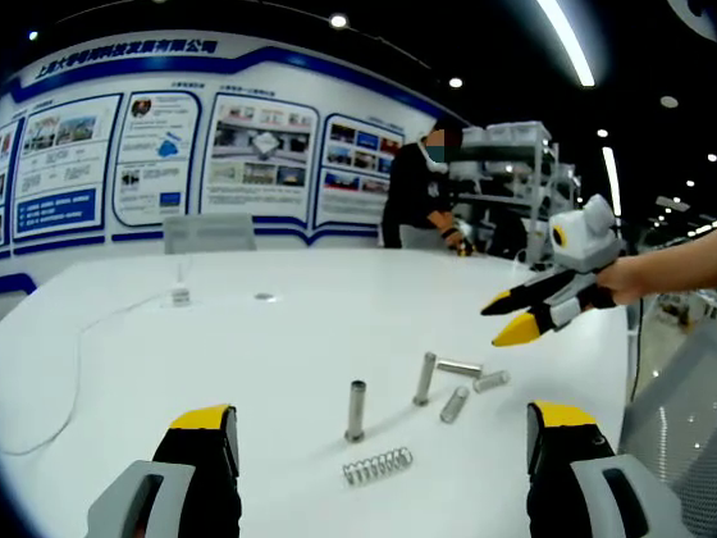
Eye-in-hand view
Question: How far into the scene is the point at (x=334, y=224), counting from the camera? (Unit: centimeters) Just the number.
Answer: 250.9

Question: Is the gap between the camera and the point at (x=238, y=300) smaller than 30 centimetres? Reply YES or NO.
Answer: NO.

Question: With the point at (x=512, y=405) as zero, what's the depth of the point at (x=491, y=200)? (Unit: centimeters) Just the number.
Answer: 194.6

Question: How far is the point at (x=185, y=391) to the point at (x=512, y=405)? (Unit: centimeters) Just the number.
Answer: 35.3

